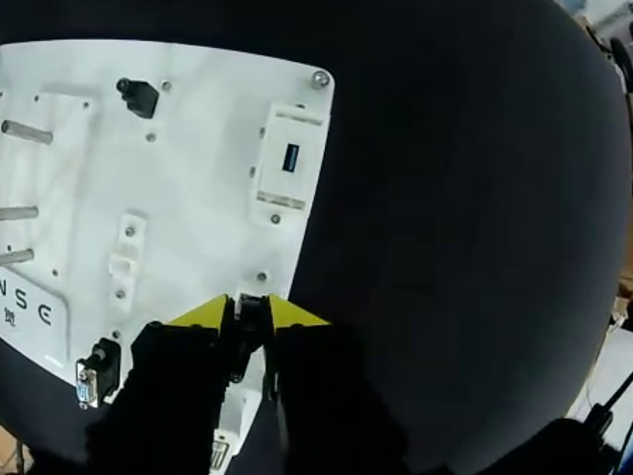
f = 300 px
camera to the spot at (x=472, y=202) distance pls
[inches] The camera depth at the spot at (x=472, y=202) is 7.2 inches.
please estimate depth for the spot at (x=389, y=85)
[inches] Looking through the camera, the spot at (x=389, y=85) is about 6.5 inches away.
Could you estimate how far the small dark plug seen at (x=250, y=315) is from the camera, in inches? In camera coordinates, the small dark plug seen at (x=250, y=315) has a depth of 4.0 inches.
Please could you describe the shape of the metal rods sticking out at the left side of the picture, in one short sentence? The metal rods are straight and cylindrical.
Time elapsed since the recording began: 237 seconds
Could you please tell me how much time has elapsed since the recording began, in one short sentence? 237 seconds have elapsed since the recording began.
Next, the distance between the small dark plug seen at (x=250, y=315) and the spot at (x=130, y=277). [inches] A straight line from the small dark plug seen at (x=250, y=315) to the spot at (x=130, y=277) would be 3.7 inches long.
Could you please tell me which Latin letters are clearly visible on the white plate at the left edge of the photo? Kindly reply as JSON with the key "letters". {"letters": "NSE"}
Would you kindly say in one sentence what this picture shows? A gripper with yellow-tipped fingers is held over a white board fitted with connectors, metal rods and screws, which lies on a dark surface.
